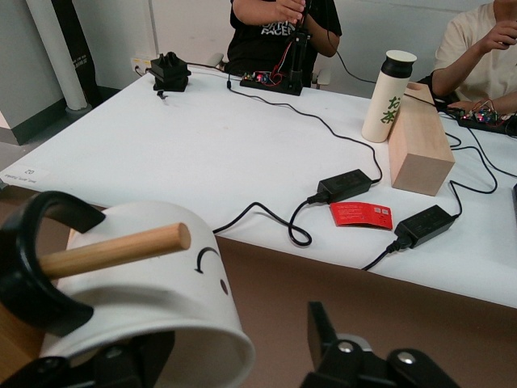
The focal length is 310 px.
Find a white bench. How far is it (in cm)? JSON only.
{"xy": [202, 161], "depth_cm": 69.9}
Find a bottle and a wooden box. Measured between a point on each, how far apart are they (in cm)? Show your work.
Bottle: pixel (391, 95), depth ≈ 73.4 cm
Wooden box: pixel (421, 141), depth ≈ 65.9 cm
Gap in the image plane ≈ 12.4 cm
Depth gap = 73.4 − 65.9 = 7.5 cm
Total distance = √(gap in the image plane² + depth gap²) = √(12.4² + 7.5²) = 14.5 cm
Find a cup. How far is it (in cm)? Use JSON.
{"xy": [161, 283], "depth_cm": 13.6}
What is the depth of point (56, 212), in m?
0.132
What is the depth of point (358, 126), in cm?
86.8
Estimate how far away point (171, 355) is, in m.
0.188
